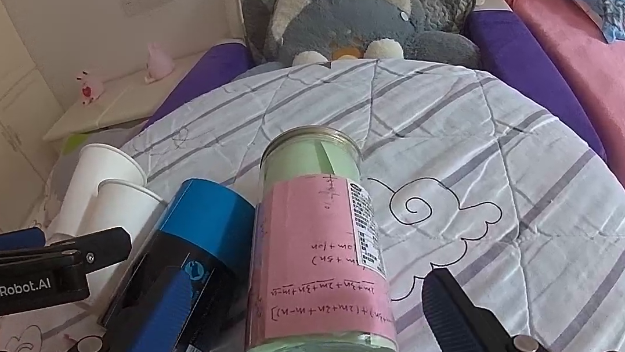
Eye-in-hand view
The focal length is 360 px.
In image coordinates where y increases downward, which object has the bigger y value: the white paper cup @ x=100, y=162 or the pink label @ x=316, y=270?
the pink label
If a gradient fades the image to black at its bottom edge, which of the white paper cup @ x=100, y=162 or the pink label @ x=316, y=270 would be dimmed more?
the pink label
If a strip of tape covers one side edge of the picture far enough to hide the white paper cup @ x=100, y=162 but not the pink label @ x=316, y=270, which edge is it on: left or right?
left
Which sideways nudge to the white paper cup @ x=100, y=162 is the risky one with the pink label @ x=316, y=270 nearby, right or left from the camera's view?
right
